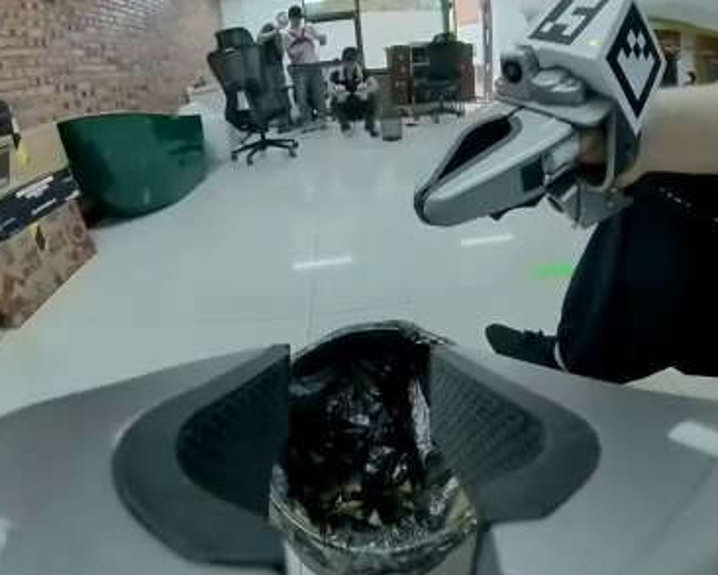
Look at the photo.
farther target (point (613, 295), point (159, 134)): point (159, 134)
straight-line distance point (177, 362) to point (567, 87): 3 feet
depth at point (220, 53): 6 feet
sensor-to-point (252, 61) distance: 6 feet
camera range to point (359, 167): 6 feet
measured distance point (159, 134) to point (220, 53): 3 feet
